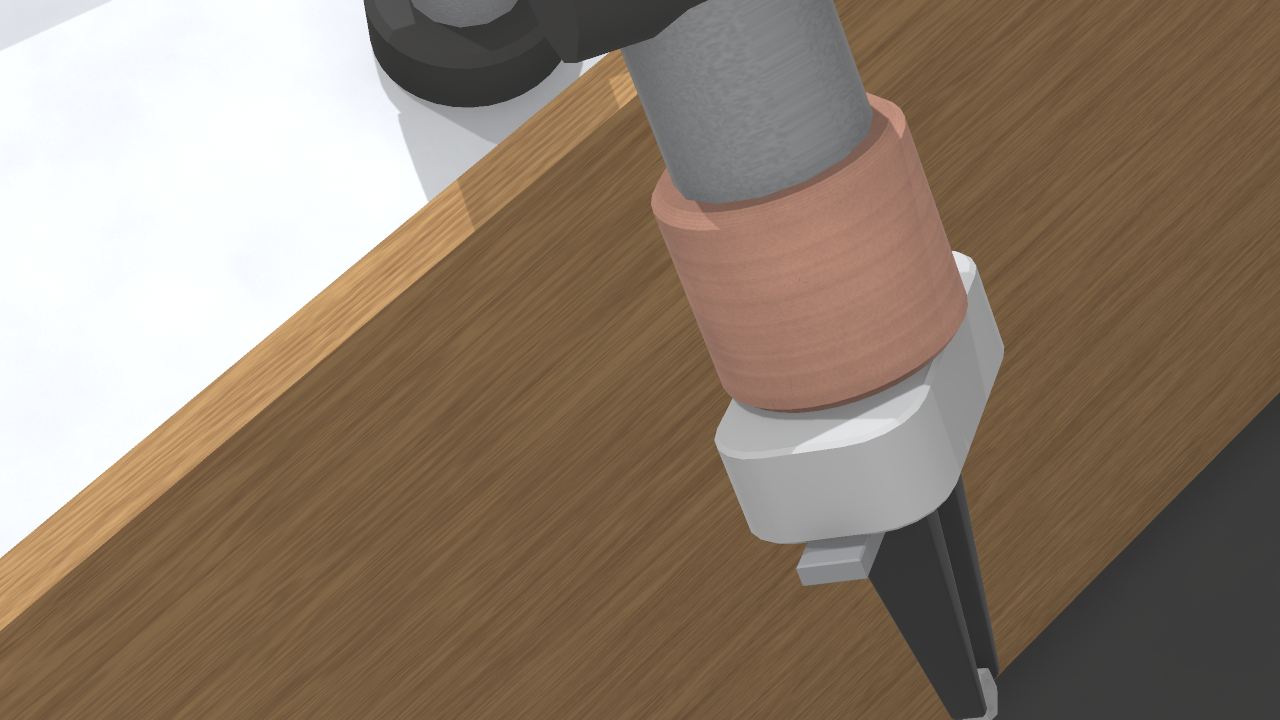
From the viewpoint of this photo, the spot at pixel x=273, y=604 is 103.0 cm away.
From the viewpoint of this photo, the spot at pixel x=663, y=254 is 109.5 cm away.
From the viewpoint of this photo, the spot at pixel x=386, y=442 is 101.5 cm away.
